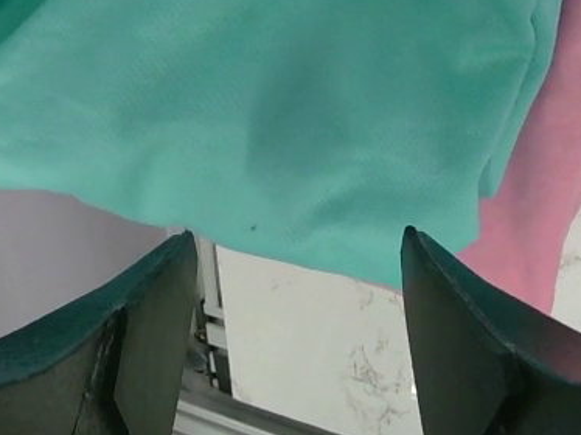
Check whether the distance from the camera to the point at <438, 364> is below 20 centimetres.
yes

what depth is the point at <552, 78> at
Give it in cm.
16.8 centimetres

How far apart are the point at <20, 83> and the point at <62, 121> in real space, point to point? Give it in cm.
1.7 centimetres

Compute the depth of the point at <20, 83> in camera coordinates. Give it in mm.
175 millimetres

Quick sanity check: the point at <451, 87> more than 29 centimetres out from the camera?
no

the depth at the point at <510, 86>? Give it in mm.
163 millimetres

